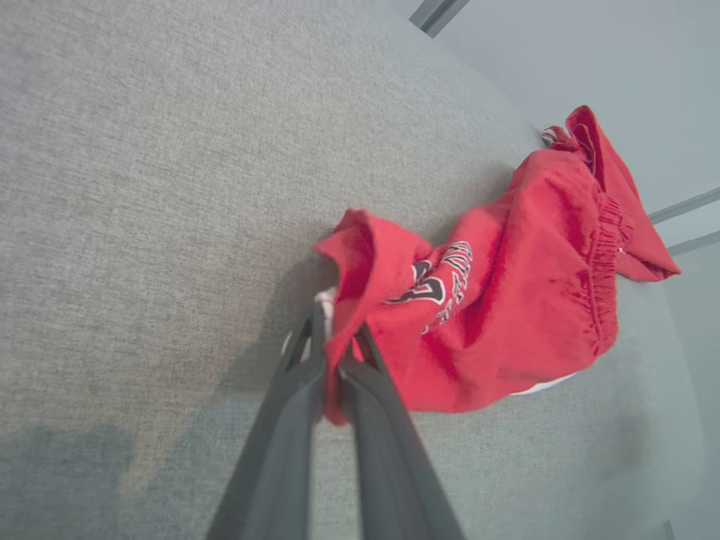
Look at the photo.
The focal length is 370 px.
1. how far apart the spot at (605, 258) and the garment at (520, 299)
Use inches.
I'd say 3.4 in.
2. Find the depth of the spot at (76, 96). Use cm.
Looks like 13.4 cm.
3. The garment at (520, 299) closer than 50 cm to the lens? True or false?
true
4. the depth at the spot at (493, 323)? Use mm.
That's 186 mm.
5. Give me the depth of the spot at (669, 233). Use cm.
Maybe 103.8 cm.
